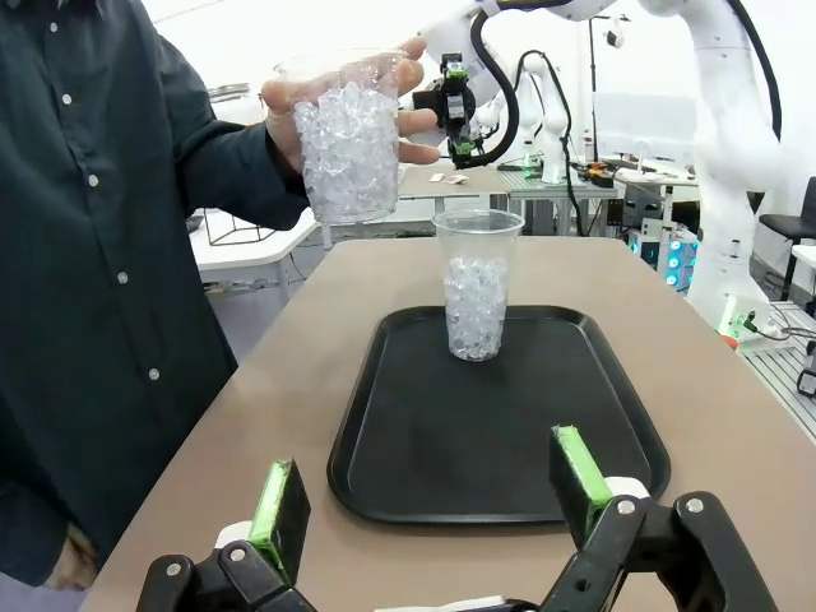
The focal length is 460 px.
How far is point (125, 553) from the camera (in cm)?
26.4
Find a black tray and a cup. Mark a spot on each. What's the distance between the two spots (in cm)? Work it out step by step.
Black tray: pixel (440, 445), depth ≈ 37.3 cm
Cup: pixel (477, 239), depth ≈ 41.8 cm
Offset in the image plane ≈ 18.2 cm
Depth offset = 41.8 - 37.3 = 4.5 cm
Distance = sqrt(offset in the image plane^2 + depth offset^2) = sqrt(18.2^2 + 4.5^2) = 18.7 cm
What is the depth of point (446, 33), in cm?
67.2
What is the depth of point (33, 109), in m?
0.255
